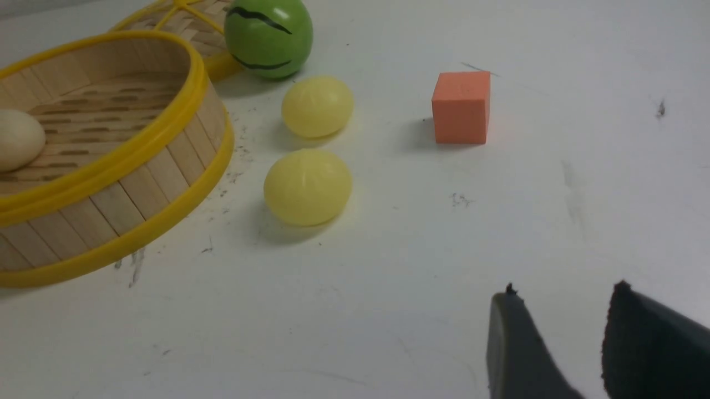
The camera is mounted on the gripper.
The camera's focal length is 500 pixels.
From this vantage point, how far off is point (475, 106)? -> 32.0 cm.
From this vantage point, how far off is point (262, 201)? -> 34.1 cm.
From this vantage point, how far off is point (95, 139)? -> 38.8 cm.
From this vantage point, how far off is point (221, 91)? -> 46.2 cm.
